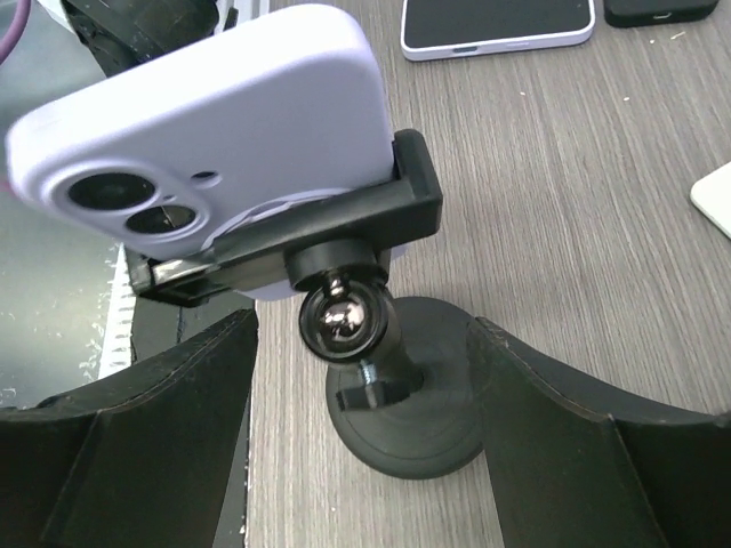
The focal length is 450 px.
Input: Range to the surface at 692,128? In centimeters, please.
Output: 30.3 centimeters
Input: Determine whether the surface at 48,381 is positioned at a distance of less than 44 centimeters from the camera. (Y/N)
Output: Y
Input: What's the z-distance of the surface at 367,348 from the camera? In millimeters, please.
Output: 126 millimeters
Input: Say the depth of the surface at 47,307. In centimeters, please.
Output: 37.5 centimeters
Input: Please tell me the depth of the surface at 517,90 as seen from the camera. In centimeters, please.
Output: 34.5 centimeters
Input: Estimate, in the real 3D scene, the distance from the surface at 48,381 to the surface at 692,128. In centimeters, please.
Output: 51.1 centimeters
